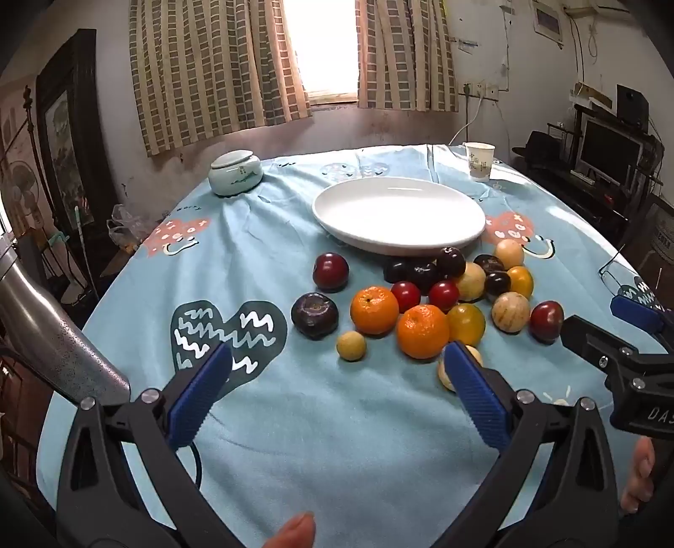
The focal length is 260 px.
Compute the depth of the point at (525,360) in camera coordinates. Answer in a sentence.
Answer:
From the lens, the point at (525,360) is about 184 mm away.
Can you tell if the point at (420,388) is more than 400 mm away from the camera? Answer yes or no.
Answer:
no
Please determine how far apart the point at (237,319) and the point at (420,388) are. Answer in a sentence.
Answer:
The point at (420,388) lies at a distance from the point at (237,319) of about 194 mm.
